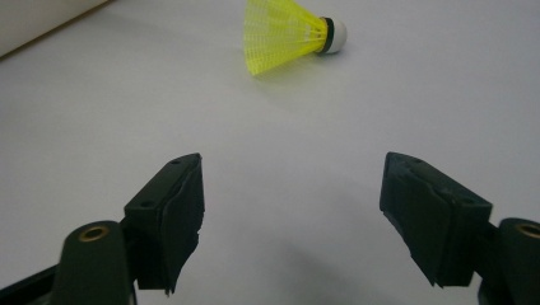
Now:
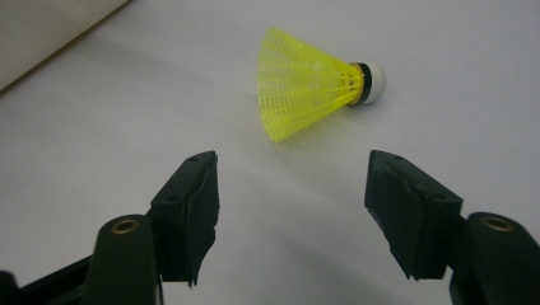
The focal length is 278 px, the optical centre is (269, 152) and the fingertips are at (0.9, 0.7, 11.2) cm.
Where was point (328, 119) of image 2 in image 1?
[300, 66]
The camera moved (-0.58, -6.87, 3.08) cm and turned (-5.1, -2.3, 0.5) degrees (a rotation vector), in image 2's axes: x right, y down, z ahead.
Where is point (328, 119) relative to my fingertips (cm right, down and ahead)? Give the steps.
In image 1: (300, 66)
Lens distortion: small
Without the rotation = (300, 66) rotated by (5.1, 2.3, -0.5) degrees = (312, 37)
Parallax in y = 37 − 119 = -82 px
Pixels from centre = 37 − 152 = -115 px
Depth = (focal length × move down − pixels from centre × move ahead) ÷ parallax = (278 × (-6.87) − (-115) × 3.08) ÷ (-82) = (-1909.86 − (-354.2)) ÷ (-82) = -1555.66 ÷ (-82) = 19.0 cm
Right of the camera = (x − centre x) × depth ÷ focal length = (328 − 269) × 19.0 ÷ 278 = 4.0 cm
Down from the camera = (y − centre y) × depth ÷ focal length = (119 − 152) × 19.0 ÷ 278 = -2.3 cm
Offset = (right, down, depth) − fingertips = (4.0, -2.3, 19.0) − (0.9, 0.7, 11.2) = (3.1, -3.0, 7.8) cm
Would the fingertips close on that exact spot? no
